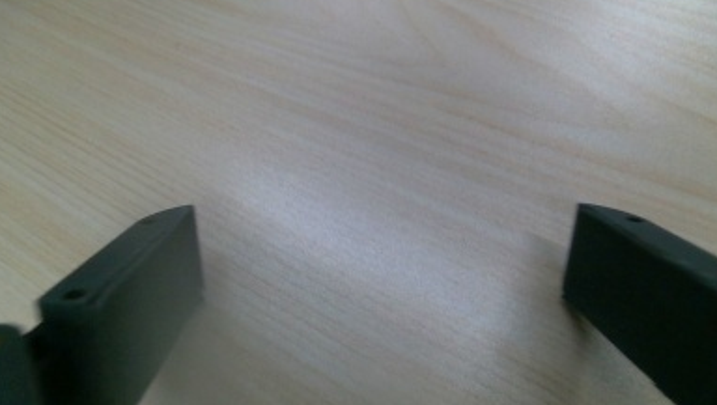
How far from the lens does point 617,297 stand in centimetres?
7.6

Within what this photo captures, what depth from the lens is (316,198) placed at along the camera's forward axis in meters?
0.111

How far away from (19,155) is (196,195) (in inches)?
2.21

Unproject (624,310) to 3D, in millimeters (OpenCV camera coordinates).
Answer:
(48, 19, 74)

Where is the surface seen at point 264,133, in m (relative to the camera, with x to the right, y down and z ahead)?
(-0.028, -0.020, 0.119)

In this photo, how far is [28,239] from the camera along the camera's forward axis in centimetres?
10.5

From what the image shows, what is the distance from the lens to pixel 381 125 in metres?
0.121

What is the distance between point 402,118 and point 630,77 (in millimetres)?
74

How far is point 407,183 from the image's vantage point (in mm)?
114

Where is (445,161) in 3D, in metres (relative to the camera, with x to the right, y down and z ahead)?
(0.025, -0.012, 0.117)

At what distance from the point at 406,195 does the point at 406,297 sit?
0.091 ft

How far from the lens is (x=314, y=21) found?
13.6 centimetres

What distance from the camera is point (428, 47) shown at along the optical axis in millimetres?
133

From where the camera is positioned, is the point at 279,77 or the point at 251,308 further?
the point at 279,77

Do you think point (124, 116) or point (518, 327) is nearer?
point (518, 327)

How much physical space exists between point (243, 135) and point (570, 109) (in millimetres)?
99

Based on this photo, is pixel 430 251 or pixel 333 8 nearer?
pixel 430 251

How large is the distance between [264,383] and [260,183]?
5.1cm

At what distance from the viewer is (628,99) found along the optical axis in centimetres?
12.6

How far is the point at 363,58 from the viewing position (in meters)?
0.131
